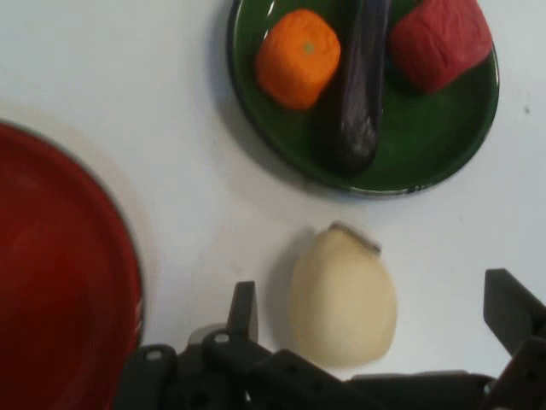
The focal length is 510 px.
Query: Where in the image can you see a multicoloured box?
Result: There isn't a multicoloured box in this view.
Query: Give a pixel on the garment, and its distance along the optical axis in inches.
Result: I don't see any garment in this image.
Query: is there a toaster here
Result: No
Query: How wide is the yellow pear where the fingers would close on it, in inches? Tell me briefly.
Result: I'd estimate 2.8 inches.
